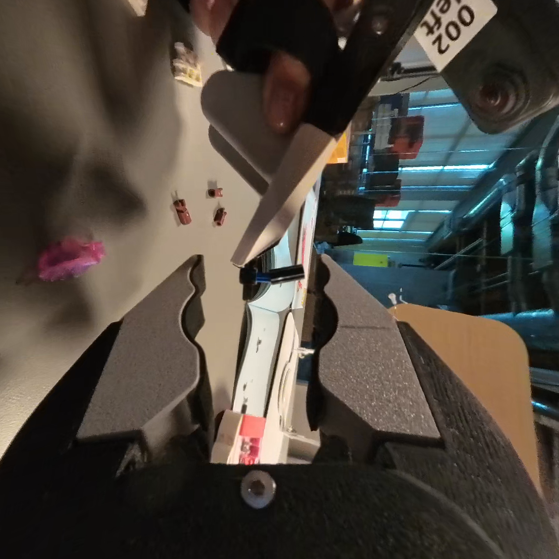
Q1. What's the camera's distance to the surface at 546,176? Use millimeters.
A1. 3348

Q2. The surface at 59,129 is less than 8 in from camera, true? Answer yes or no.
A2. Yes

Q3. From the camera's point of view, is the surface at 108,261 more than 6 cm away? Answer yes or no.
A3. Yes

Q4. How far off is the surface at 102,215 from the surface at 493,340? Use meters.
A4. 0.576

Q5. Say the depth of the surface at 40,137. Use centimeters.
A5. 9.0

